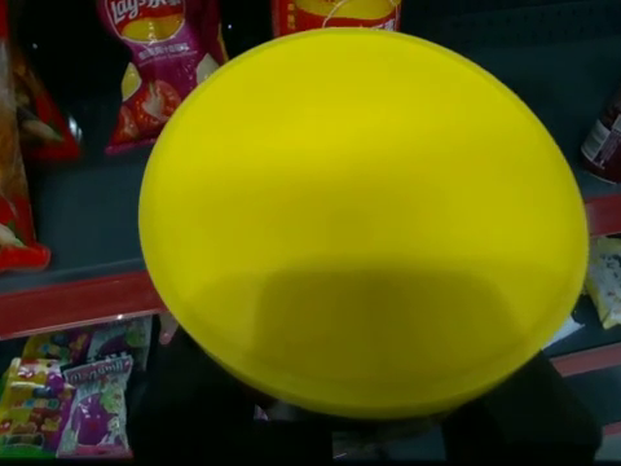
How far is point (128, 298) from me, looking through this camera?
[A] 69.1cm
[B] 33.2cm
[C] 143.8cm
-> B
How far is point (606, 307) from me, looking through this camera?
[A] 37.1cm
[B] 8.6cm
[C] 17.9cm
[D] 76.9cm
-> D
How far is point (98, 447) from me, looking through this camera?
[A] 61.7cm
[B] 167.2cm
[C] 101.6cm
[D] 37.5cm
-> A
